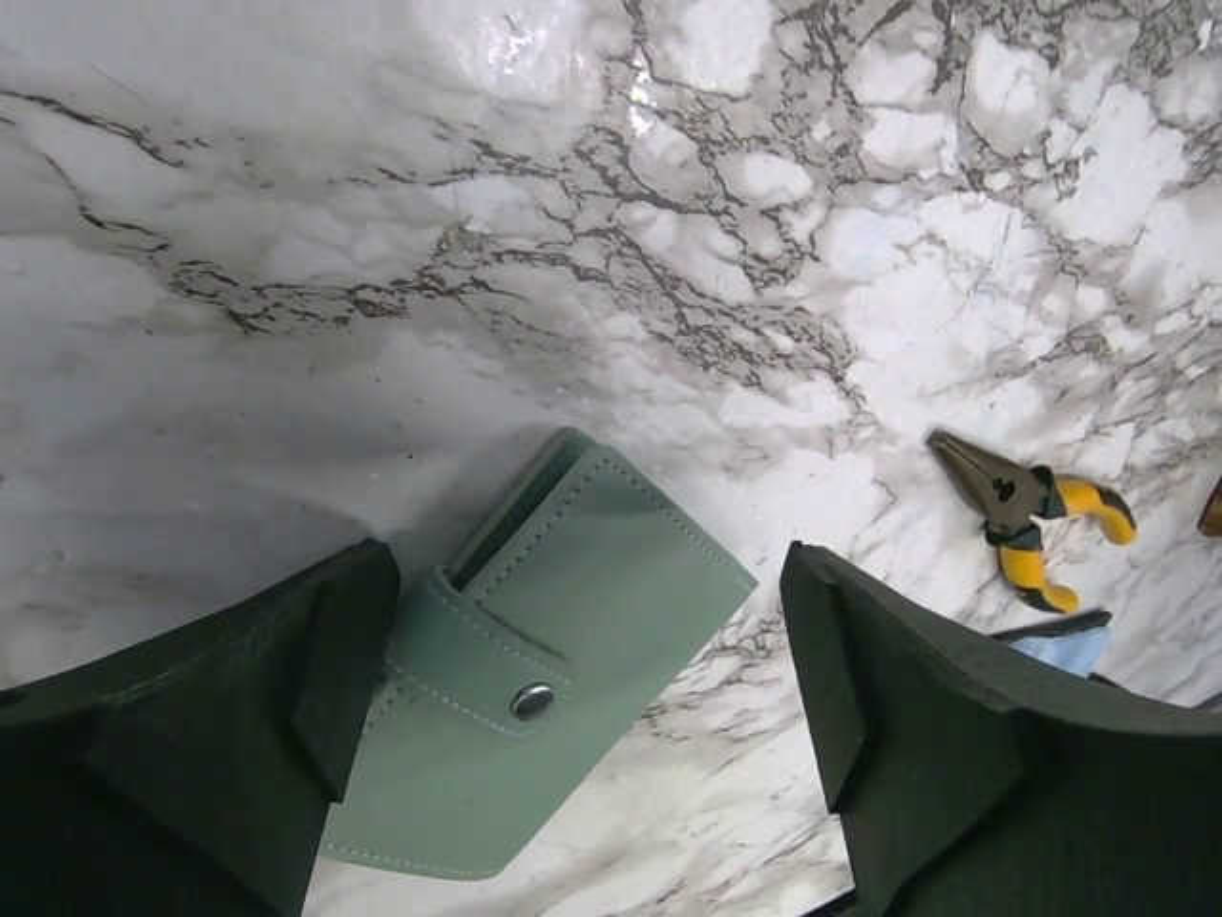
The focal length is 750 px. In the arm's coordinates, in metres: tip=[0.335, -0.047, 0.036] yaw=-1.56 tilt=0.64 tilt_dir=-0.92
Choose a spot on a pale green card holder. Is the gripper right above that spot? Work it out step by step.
Pale green card holder: at (531, 648)
Going straight down, the gripper lands at: (574, 553)
Gap right in the picture ≈ -0.011 m
Gap up in the picture ≈ -0.019 m
Picture right, in the arm's axes = (cos(yaw), sin(yaw)) = (cos(-1.56), sin(-1.56)) = (0.011, -1.000)
Picture up, in the arm's axes = (-sin(yaw), cos(yaw)) = (1.000, 0.011)
Move = gap right * picture right + gap up * picture up = -0.011 * (0.011, -1.000) + (-0.019) * (1.000, 0.011) = (-0.019, 0.011) m
Goal = tip + move = (0.335, -0.047) + (-0.019, 0.011) = (0.316, -0.036) m
Length of the move = sqrt((-0.019)^2 + 0.011^2) = 0.022 m
Lined up (within 0.02 m)? 0.022 >= 0.02, so no
